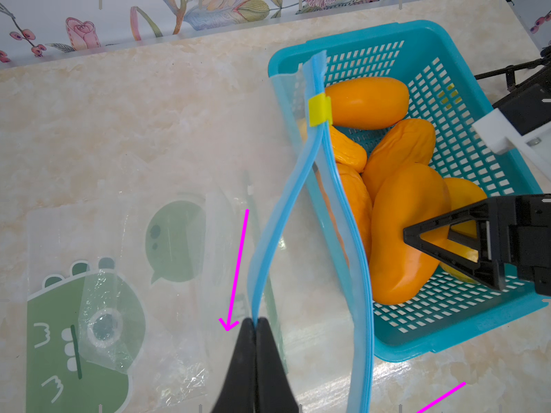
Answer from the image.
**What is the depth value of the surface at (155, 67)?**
0.374 m

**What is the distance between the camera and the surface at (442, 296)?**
0.282 m

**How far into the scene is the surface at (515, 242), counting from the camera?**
0.182 m

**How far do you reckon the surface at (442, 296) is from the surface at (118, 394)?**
0.399 m

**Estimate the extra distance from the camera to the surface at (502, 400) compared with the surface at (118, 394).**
0.067 m

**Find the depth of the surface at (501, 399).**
0.339 m

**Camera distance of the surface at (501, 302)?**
0.256 m

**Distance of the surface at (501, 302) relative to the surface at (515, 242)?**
0.114 m

